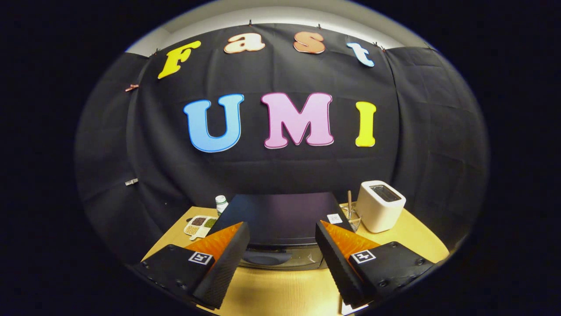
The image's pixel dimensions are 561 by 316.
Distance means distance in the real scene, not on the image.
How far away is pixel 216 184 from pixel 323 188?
551 millimetres

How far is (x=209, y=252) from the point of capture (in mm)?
74

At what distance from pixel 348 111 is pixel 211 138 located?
0.698 metres

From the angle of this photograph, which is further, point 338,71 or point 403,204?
point 338,71

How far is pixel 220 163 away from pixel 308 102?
537 mm

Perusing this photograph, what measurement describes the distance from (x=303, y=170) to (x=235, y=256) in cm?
62.0

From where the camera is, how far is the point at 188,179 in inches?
24.14

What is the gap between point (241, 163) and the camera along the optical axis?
2.134 ft

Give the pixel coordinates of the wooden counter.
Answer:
(285, 292)

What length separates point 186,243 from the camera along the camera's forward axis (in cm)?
36.3

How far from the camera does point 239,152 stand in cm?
63.9

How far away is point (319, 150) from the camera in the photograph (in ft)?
2.245

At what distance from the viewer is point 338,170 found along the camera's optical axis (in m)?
0.716

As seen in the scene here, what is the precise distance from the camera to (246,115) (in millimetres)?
605

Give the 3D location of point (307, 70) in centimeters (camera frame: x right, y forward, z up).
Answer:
(11.7, 57.5, 54.6)

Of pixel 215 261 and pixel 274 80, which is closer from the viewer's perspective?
pixel 215 261

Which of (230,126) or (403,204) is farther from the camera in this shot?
(230,126)

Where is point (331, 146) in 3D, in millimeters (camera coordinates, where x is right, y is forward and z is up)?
(238, 688, 97)
